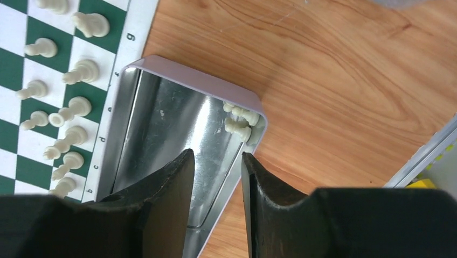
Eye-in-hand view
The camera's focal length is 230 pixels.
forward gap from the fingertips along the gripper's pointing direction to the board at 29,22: 10.7 centimeters
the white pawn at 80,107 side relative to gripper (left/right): Left
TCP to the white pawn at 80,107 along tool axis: 6.9 centimeters
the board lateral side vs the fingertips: Left
